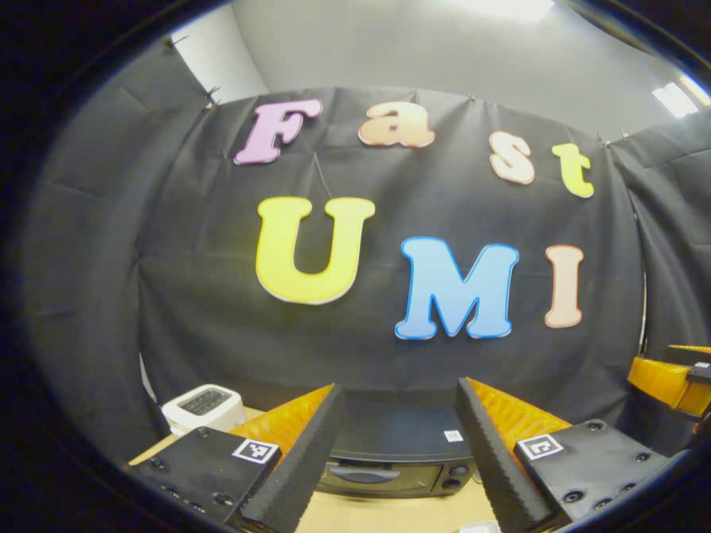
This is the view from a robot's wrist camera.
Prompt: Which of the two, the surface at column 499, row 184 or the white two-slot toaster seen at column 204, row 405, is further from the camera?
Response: The surface at column 499, row 184

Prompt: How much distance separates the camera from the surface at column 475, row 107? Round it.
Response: 72 cm

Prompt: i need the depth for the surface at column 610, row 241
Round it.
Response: 62 cm

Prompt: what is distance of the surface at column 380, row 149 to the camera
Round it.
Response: 76 cm

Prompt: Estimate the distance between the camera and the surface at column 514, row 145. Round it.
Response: 71 cm

